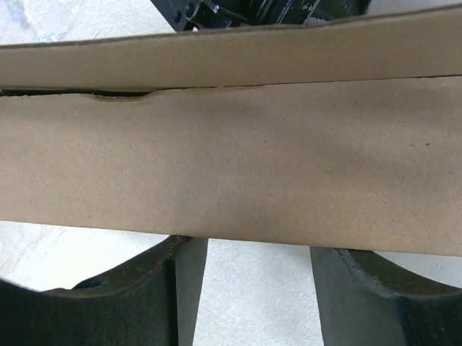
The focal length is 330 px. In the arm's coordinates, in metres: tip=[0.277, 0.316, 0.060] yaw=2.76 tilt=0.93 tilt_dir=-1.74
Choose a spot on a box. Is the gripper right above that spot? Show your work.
Box: at (312, 136)
Where the gripper would land: (257, 221)
Gap right in the image ≈ 0.030 m
Gap up in the image ≈ 0.030 m
Image right, in the arm's axes = (cos(yaw), sin(yaw)) = (cos(2.76), sin(2.76)) = (-0.928, 0.372)
Image up, in the arm's axes = (-sin(yaw), cos(yaw)) = (-0.372, -0.928)
Move = gap right · image right + gap up · image up = 0.030 · (-0.928, 0.372) + 0.030 · (-0.372, -0.928) = (-0.039, -0.017) m
Target = tip + move = (0.277, 0.316) + (-0.039, -0.017) = (0.238, 0.299) m
Distance to move = √((-0.039)² + (-0.017)²) = 0.043 m
Lined up (within 0.02 m)? 0.043 ≥ 0.02, so no
